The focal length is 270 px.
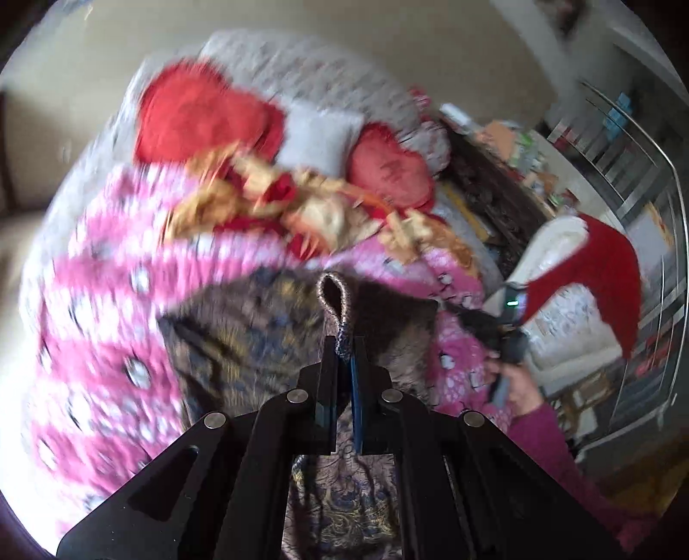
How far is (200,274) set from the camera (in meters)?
0.353

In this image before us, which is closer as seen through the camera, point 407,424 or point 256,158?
point 407,424

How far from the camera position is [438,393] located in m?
0.463

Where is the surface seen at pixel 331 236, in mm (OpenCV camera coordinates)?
(-17, -81, 467)

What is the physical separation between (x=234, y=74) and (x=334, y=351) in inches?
34.02

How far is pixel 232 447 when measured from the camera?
0.205 feet

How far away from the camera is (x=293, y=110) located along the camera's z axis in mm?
675

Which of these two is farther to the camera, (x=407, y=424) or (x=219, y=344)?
(x=219, y=344)

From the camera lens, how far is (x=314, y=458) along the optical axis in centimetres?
30.7

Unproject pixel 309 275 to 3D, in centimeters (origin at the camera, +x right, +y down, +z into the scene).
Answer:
(-5.0, -1.0, 42.4)

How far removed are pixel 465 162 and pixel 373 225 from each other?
0.995 m

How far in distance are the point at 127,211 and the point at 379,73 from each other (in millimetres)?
944

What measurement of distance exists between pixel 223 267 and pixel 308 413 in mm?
348

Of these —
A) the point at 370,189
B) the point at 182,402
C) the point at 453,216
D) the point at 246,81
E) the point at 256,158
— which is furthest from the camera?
the point at 453,216

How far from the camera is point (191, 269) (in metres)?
0.348

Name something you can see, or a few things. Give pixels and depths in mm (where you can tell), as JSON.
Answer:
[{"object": "pink penguin blanket", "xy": [108, 302]}, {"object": "dark brown-and-gold patterned garment", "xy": [241, 328], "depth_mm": 331}, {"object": "metal railing", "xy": [637, 142]}]

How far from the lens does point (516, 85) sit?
1.139 meters

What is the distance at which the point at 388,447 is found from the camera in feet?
0.220
